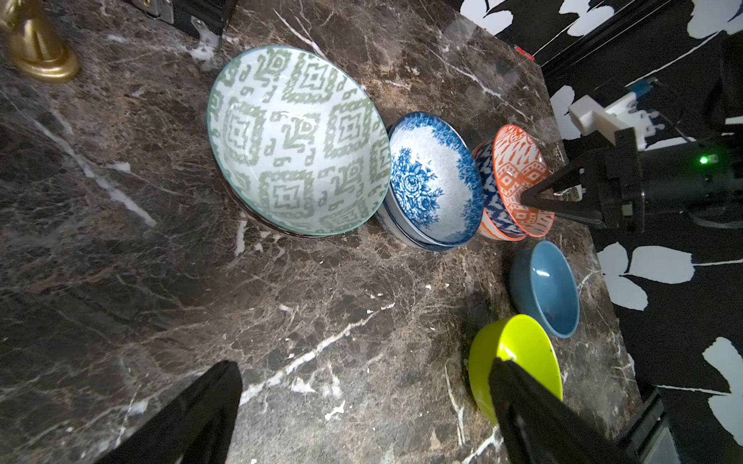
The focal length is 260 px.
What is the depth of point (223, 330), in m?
0.179
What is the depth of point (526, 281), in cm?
31.8
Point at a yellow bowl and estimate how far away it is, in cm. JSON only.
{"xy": [514, 339], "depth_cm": 29.4}
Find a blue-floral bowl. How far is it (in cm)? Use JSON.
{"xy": [434, 182], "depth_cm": 27.8}
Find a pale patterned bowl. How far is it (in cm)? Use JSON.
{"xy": [298, 134], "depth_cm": 20.5}
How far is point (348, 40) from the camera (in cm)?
31.0
